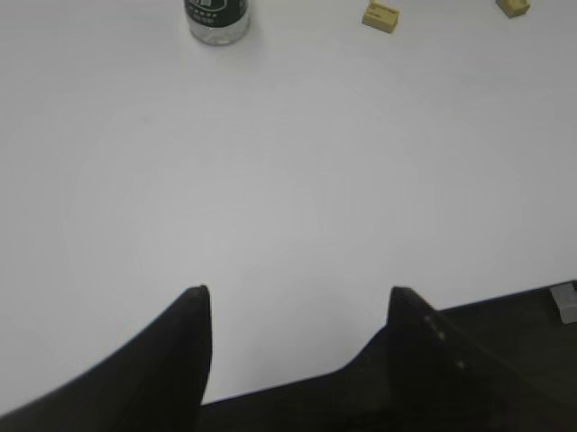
**With a tolerance of 2 inches, is the gripper pointed at the bottle seen at [217, 22]?
(a) Yes
(b) No**
(b)

**Along the approach axis only, how far from the fingertips to the small tan rectangular eraser seen at [381, 17]?
(a) 148.7 inches
(b) 68.9 inches
(c) 31.9 inches
(d) 14.8 inches**
(d)

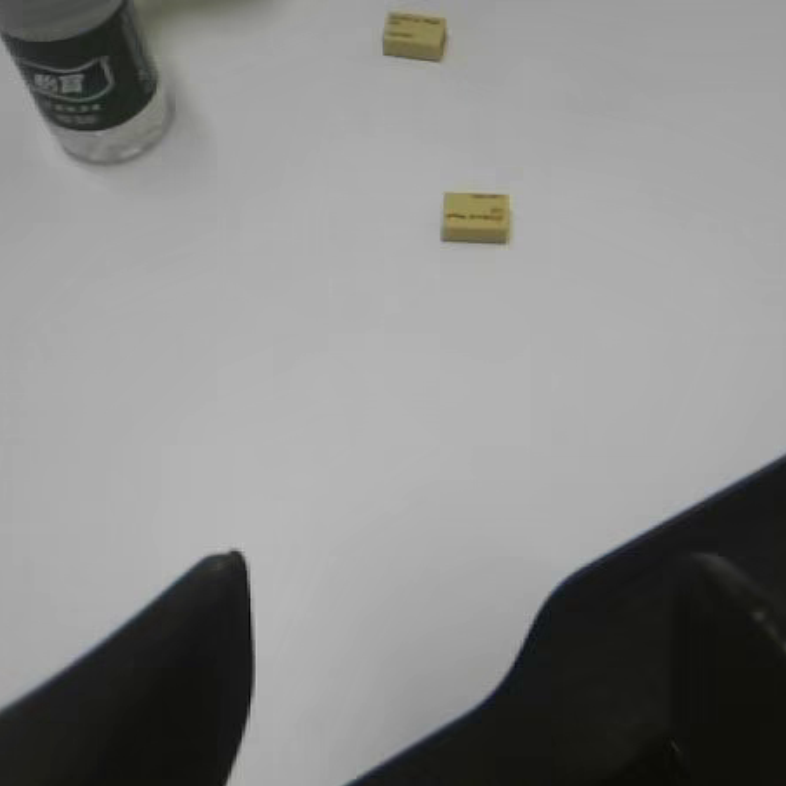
**Along the approach axis only, how far from the fingertips to the bottle seen at [79, 51]?
(a) 11.7 inches
(b) 23.8 inches
(c) 16.6 inches**
(a)

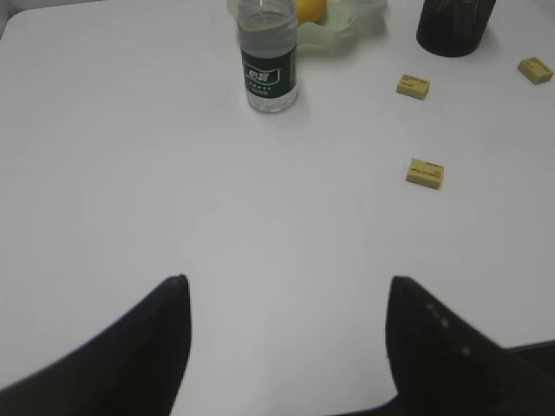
**Along the approach axis only, how far from the fingertips to the bottle seen at [266, 22]?
(a) 19.0 inches
(b) 13.1 inches**
(b)

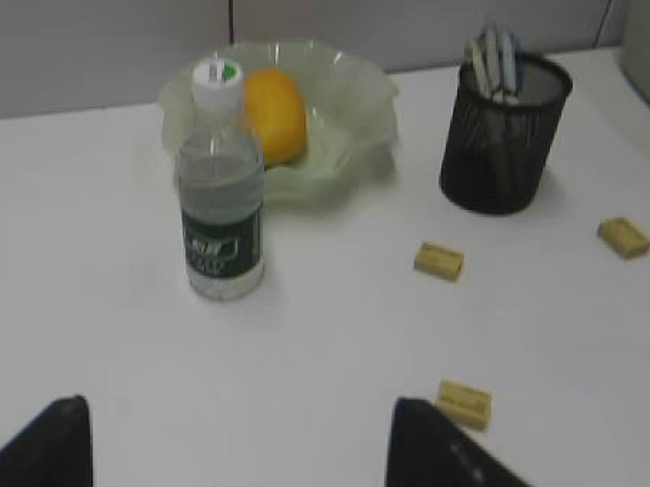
**Along the approach axis only, how far from the fingertips to the bottle seen at [219, 160]?
(a) 13.7 inches
(b) 20.6 inches
(c) 9.1 inches**
(a)

